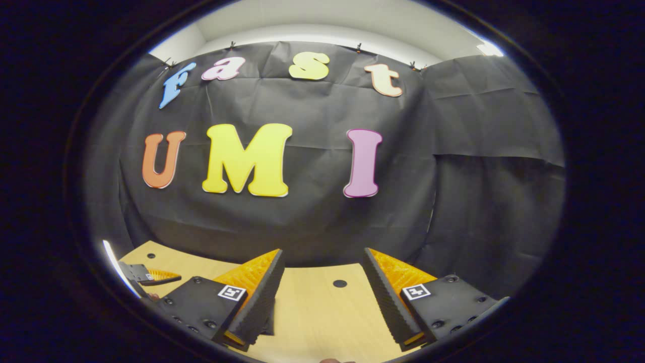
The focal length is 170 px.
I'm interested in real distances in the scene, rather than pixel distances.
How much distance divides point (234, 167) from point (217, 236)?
1.106 ft

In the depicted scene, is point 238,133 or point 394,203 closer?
point 238,133

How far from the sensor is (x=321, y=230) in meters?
0.632

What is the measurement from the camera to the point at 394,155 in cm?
68.8

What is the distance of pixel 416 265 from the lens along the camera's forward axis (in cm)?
75.6

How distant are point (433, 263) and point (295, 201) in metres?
0.881

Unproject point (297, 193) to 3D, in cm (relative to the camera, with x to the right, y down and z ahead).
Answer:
(-9.7, 3.5, 59.1)

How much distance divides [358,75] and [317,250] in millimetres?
1009

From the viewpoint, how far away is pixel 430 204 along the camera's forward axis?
0.740 meters

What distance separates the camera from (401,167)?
70.2 centimetres

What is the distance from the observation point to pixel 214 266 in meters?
0.494

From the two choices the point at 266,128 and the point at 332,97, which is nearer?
the point at 266,128

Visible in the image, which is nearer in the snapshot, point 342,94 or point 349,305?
point 349,305

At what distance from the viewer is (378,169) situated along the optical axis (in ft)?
2.177

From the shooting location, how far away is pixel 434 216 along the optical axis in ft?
2.385

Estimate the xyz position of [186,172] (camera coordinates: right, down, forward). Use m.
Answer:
(-0.572, -0.062, 0.490)

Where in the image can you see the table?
(312, 322)

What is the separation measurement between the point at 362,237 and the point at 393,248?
0.205m
